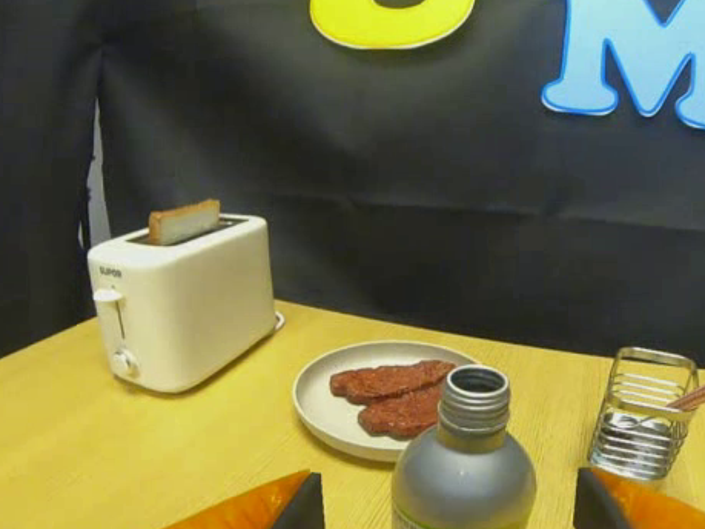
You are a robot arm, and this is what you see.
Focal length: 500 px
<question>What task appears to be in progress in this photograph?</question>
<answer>The gripper appears to be approaching the grey bottle, possibly in order to grasp it.</answer>
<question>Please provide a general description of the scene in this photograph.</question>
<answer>A wooden-toned table holds a white toaster with a slice of bread in it, a plate with two reddish-brown pieces resembling meat, an open grey bottle and a wire holder. A dark cloth hangs behind the table, with parts of colourful letter-like decorations visible on it. Two orange and dark gripper fingers appear at the bottom edge of the image.</answer>
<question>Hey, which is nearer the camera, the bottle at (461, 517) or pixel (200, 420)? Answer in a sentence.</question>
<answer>The bottle at (461, 517) is closer to the camera.</answer>
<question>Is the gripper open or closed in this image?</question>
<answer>The gripper is open, with its two fingers set apart.</answer>
